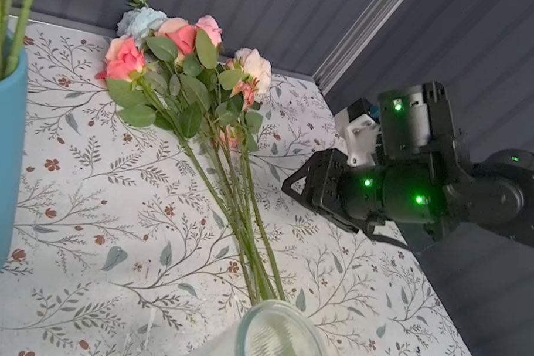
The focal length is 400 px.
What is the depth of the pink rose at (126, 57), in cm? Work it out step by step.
Physical size ≈ 5.6 cm
Opposite edges: (119, 78), (133, 39)
Size in the image = √((133 - 119)² + (78 - 39)²) = 41 px
Depth = focal length × physical size / size in the image = 400 × 5.6 / 41 = 54.6 cm
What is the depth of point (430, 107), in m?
0.353
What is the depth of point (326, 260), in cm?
61.0
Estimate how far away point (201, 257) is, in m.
0.490
